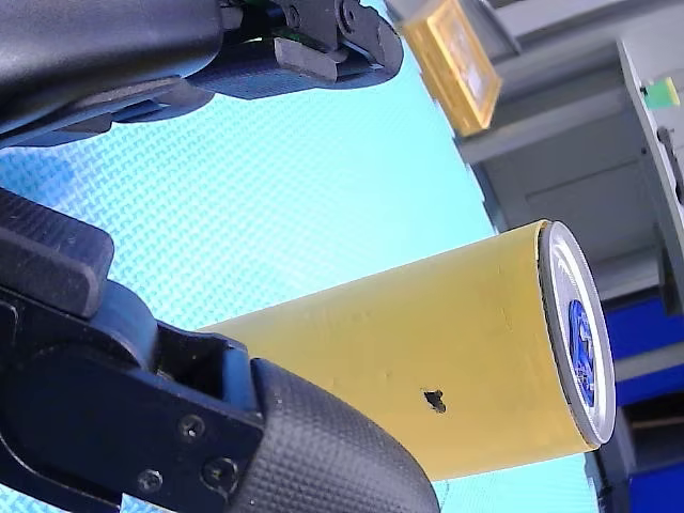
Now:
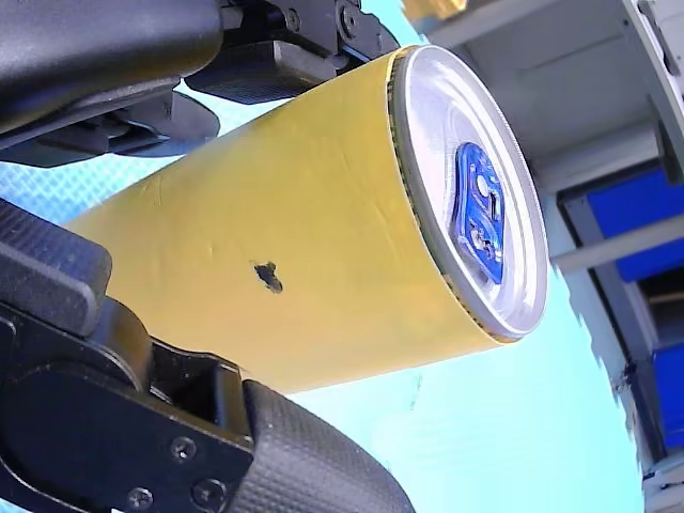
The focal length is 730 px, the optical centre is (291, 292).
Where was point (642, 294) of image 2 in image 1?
[626, 419]
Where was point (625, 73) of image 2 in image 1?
[635, 200]
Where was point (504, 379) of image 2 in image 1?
[513, 490]
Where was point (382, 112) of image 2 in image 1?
[534, 277]
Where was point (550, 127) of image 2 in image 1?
hidden
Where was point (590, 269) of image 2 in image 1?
hidden
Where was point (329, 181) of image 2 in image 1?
[492, 325]
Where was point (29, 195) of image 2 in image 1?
[153, 285]
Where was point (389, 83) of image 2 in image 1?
[538, 255]
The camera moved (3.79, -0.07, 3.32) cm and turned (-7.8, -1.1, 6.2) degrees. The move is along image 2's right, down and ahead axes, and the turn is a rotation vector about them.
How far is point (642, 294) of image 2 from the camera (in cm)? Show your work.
Same point in image 1: (626, 419)
Lens distortion: too large to triangulate
Depth ≈ 271.7 cm
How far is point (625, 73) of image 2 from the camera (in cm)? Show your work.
Same point in image 1: (635, 200)
Lens distortion: too large to triangulate
Depth ≈ 206.1 cm
